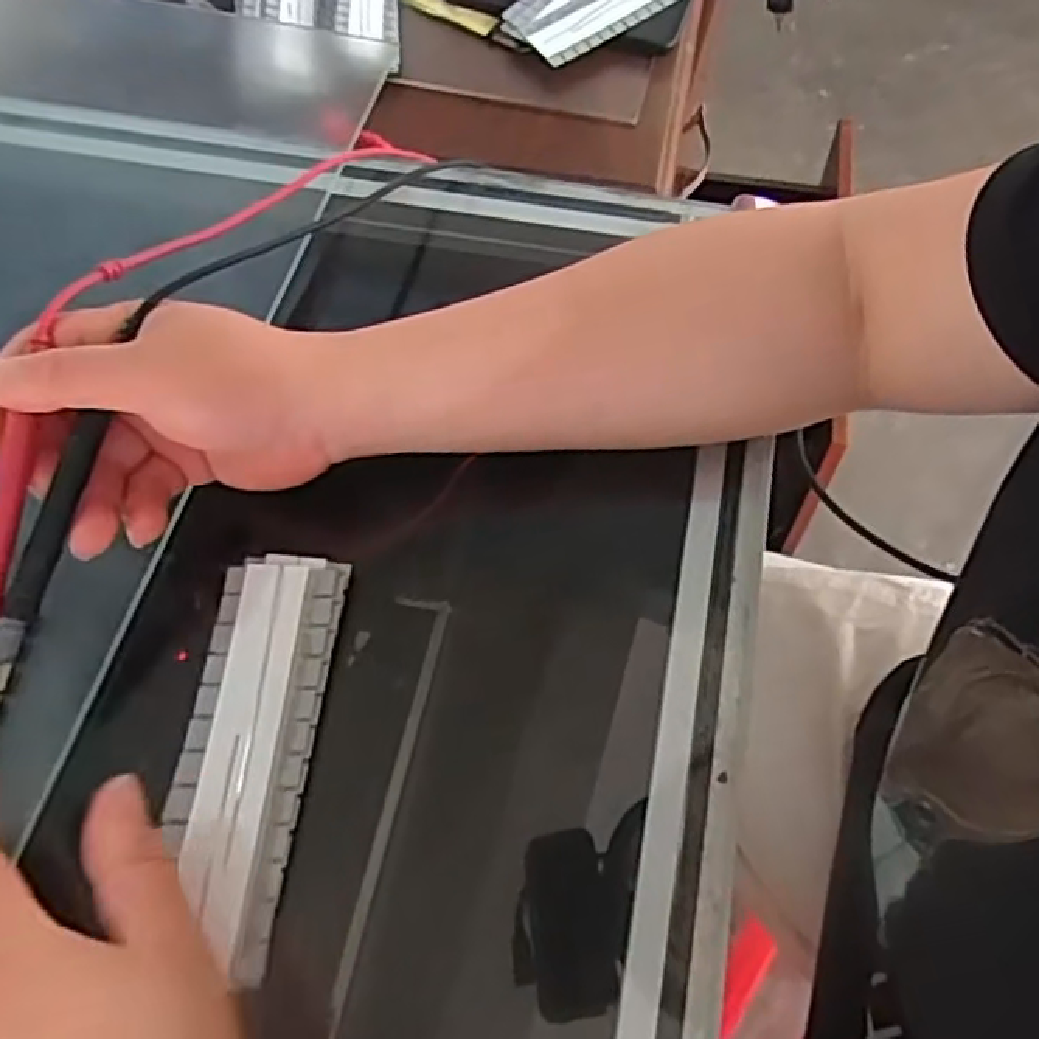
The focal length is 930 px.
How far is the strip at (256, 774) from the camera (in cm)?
30.6
